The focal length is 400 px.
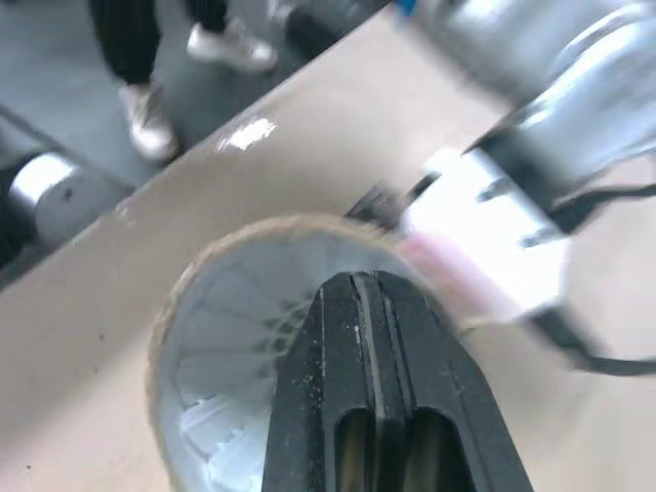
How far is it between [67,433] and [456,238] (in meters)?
0.209

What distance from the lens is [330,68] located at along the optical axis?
34.6cm

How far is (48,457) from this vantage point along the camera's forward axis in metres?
0.191

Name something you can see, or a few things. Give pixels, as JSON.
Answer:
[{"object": "shuttlecock", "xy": [226, 339]}]

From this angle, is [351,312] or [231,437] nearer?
[351,312]

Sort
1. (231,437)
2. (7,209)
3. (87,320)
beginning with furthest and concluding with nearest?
(7,209)
(87,320)
(231,437)

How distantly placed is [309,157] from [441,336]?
0.813 feet

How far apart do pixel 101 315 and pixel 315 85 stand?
0.773ft

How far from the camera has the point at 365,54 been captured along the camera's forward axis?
0.361 m

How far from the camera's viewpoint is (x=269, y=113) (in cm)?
31.2

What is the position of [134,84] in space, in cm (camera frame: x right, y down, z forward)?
(-51.0, -41.8, 103.3)

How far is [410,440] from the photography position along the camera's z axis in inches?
2.34

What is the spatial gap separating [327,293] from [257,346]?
0.041 meters

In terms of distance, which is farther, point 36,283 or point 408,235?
point 36,283

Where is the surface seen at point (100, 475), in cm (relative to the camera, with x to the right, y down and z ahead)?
(-11.2, 11.2, 19.2)

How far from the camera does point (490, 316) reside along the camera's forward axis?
0.119 meters

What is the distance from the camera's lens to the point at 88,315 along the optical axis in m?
0.224

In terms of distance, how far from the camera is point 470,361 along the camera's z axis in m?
0.066
